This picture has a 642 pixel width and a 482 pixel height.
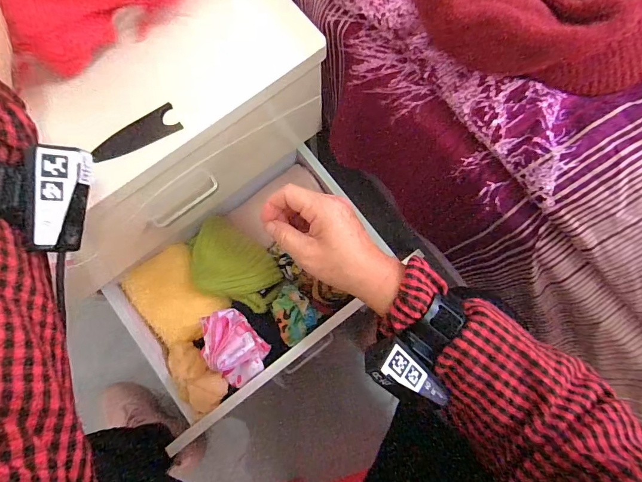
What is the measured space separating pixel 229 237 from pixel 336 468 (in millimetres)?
512

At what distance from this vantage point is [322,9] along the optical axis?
1.446ft

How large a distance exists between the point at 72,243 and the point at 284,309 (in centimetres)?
38.5

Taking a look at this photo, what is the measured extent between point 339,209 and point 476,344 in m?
0.152

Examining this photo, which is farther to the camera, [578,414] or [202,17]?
[202,17]

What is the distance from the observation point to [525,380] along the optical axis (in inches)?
11.42

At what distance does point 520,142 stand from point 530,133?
0.039ft

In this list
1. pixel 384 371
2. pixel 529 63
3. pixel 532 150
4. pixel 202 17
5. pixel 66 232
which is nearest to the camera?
pixel 66 232

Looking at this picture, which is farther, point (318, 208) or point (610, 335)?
point (610, 335)

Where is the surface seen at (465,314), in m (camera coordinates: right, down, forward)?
(0.122, 0.062, 0.313)

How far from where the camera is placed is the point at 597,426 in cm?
26.9

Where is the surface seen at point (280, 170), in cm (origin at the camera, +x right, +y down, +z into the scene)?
(-7.5, -13.1, 69.2)

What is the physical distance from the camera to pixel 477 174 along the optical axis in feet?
1.299

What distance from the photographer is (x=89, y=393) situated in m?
0.689

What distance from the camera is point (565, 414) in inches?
11.21

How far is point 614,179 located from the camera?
0.336 meters

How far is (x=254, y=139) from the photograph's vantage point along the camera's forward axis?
0.744 meters

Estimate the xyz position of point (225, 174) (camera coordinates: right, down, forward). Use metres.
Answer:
(-0.199, -0.137, 0.771)

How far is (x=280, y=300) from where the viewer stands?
609mm

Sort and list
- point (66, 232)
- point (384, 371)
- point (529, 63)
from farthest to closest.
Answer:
point (529, 63)
point (384, 371)
point (66, 232)

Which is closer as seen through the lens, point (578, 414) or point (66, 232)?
point (66, 232)

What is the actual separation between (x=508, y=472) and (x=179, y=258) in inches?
21.17

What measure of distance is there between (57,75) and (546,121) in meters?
0.498
